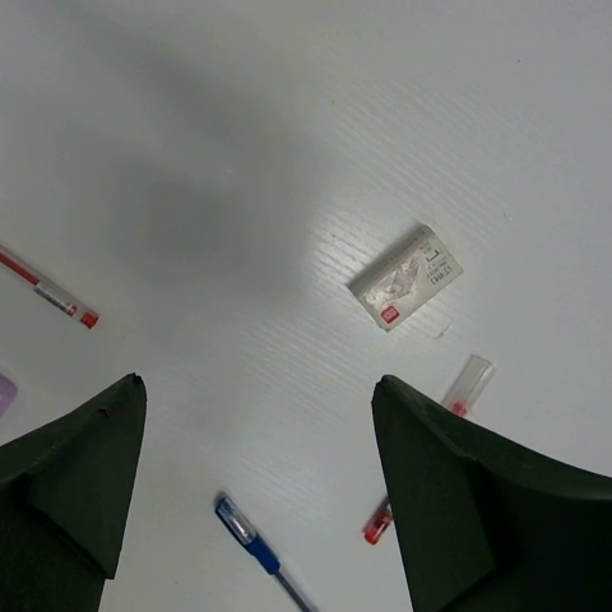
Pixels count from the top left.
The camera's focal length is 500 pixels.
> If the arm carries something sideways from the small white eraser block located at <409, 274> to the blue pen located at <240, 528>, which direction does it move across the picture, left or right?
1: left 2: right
1
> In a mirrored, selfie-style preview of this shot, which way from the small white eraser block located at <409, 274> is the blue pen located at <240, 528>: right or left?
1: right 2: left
1
